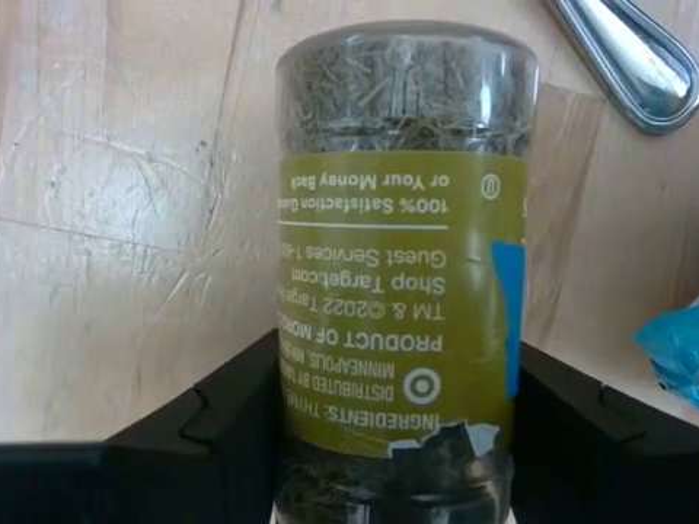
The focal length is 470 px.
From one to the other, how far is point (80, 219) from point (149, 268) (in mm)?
18

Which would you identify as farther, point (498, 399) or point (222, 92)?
point (222, 92)

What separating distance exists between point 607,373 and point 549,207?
0.047 meters

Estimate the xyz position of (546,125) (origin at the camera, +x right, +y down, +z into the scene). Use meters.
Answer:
(0.048, -0.033, 0.115)

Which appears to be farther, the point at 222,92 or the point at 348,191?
the point at 222,92

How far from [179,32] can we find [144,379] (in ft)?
0.254

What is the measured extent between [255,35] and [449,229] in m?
0.068

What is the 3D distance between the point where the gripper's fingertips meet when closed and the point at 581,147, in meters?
0.069

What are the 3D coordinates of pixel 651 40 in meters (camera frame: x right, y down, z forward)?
(0.074, -0.054, 0.116)

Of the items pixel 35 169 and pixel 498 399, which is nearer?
pixel 498 399

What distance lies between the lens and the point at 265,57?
0.104 meters

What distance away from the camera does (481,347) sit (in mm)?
70

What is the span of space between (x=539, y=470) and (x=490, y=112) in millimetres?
56

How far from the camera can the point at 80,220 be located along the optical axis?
0.334ft

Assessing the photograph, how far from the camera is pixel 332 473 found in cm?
7.1

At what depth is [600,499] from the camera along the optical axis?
0.197ft

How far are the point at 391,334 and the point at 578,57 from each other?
0.299ft

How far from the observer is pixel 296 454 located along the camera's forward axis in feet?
0.249

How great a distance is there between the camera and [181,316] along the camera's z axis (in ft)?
0.350

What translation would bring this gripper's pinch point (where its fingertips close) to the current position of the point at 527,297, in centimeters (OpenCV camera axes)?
(3.6, -1.1, 0.9)

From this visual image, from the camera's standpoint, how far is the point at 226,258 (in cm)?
10.7

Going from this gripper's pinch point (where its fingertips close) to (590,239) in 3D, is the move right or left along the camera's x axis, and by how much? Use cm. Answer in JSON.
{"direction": "right", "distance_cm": 5.2}

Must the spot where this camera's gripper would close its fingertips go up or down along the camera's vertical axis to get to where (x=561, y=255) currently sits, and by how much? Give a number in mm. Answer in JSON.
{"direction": "up", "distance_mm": 22}

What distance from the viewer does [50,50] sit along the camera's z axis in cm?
9.8

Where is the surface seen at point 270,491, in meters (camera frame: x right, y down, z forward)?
(-0.014, 0.039, 0.080)
